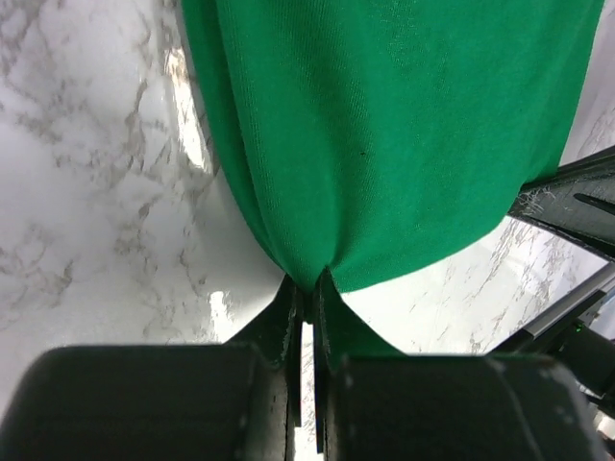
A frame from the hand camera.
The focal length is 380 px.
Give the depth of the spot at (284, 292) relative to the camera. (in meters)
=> 0.117 m
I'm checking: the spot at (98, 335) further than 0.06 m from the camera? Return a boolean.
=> true
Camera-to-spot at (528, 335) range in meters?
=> 0.403 m
